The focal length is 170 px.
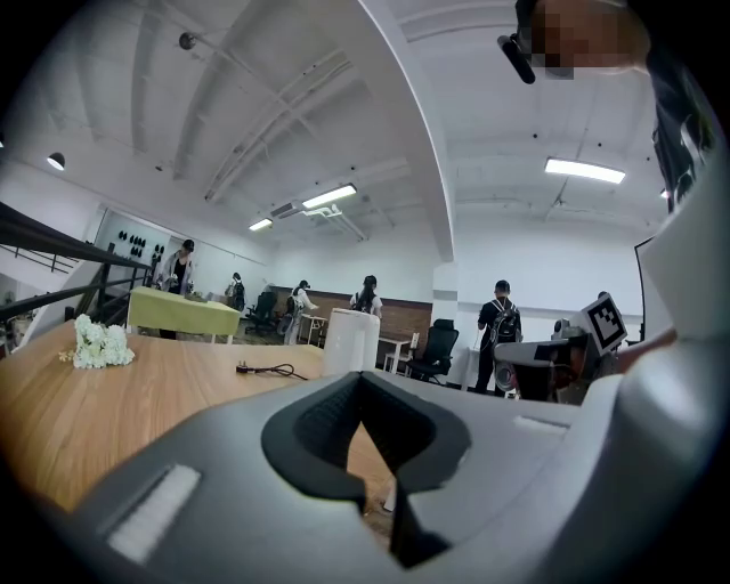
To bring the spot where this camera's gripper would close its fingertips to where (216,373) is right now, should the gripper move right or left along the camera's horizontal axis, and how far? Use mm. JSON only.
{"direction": "left", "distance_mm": 479}

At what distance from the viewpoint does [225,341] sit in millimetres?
2812

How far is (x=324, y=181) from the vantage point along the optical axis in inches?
128.69

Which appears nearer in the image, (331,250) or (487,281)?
(487,281)

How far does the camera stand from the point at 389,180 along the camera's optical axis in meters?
2.866

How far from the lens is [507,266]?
8.703 feet

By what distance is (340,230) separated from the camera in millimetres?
4763

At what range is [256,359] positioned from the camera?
0.651 meters

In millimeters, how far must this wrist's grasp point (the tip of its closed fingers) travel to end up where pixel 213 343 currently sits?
950

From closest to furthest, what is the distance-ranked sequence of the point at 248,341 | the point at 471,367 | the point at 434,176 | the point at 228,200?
the point at 434,176 < the point at 471,367 < the point at 248,341 < the point at 228,200

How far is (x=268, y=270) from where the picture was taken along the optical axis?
20.299ft

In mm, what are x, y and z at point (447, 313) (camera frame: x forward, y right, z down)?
(2881, 1522, 424)

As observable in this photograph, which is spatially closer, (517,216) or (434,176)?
(434,176)

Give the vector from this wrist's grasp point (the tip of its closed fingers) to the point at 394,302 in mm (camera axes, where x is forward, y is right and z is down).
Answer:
(3563, 673, 237)

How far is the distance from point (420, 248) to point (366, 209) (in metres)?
1.506

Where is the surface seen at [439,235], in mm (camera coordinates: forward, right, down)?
(2149, 1038, -728)

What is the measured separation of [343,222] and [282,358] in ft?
11.323

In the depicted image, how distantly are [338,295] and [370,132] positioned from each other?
11.628 feet

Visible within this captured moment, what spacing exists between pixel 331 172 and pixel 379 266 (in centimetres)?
227.3

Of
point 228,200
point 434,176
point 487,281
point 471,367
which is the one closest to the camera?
point 434,176

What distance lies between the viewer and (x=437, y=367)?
2.376m

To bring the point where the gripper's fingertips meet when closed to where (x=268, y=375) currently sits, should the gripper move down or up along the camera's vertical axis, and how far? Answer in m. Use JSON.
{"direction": "down", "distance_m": 0.254}

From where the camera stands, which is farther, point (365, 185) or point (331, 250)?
point (331, 250)

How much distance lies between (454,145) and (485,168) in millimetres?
634

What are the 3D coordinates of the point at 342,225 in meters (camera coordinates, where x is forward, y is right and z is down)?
(3.787, -0.454, -1.473)

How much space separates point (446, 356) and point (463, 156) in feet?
10.031

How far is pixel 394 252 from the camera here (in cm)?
390.4
